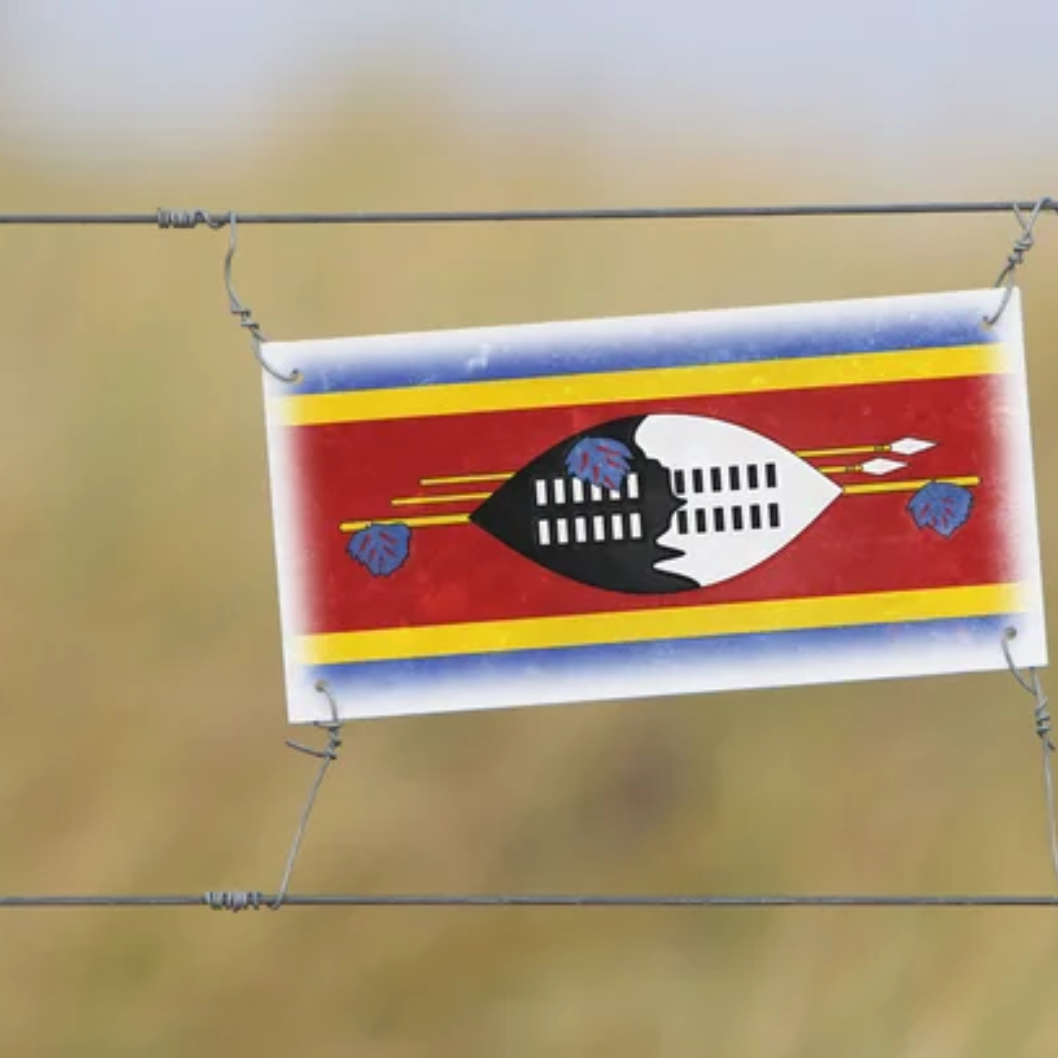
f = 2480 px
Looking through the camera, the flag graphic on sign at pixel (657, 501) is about 25.8in away.
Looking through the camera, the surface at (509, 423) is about 25.8in away.
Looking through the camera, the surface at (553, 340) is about 25.8in away.
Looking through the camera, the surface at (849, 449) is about 25.7in away.
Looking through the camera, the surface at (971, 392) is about 25.6in away.
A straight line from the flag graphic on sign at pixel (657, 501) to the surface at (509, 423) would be 1.7in long.
